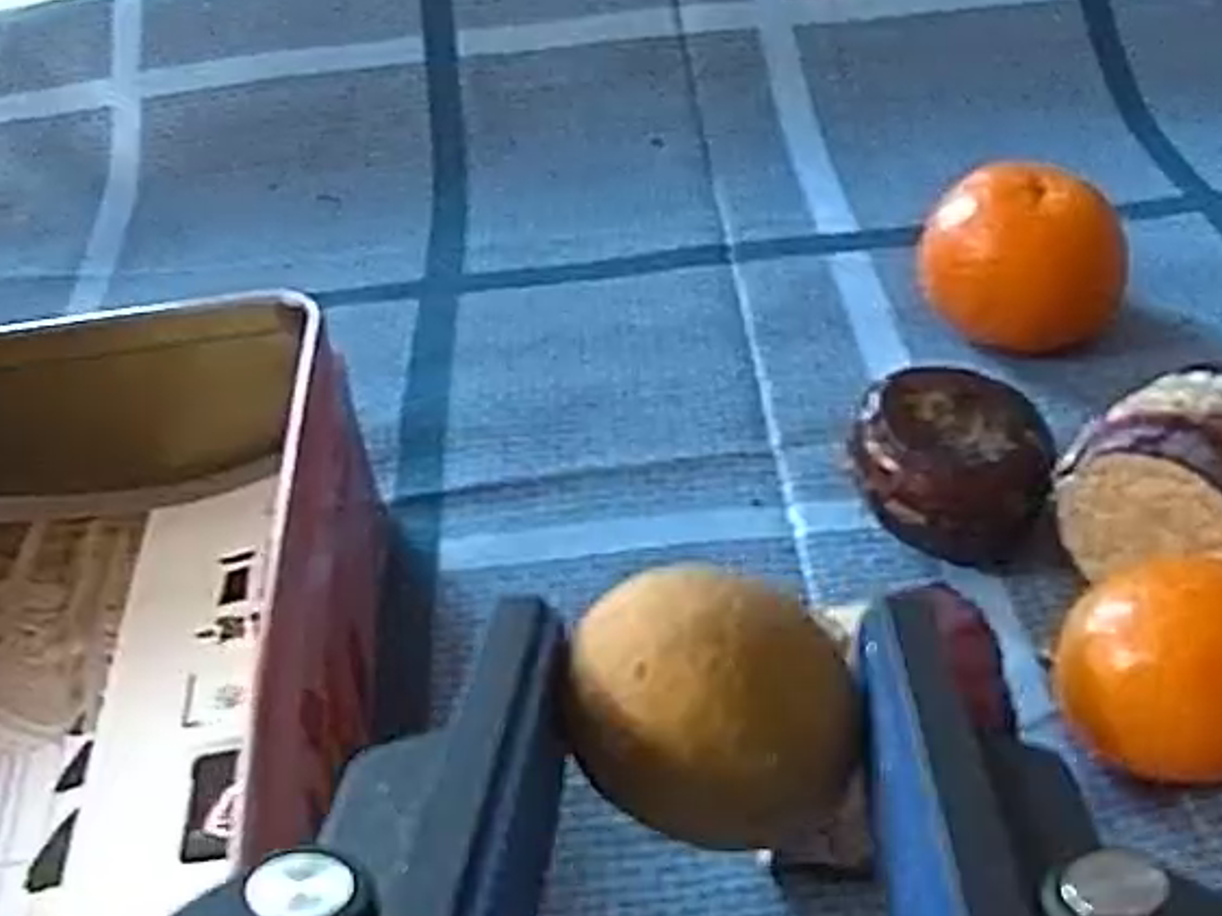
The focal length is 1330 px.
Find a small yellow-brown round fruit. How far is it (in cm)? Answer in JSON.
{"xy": [704, 682], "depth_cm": 10.5}
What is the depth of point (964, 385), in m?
0.25
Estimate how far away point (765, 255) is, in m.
0.34
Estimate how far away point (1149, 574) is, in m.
0.19
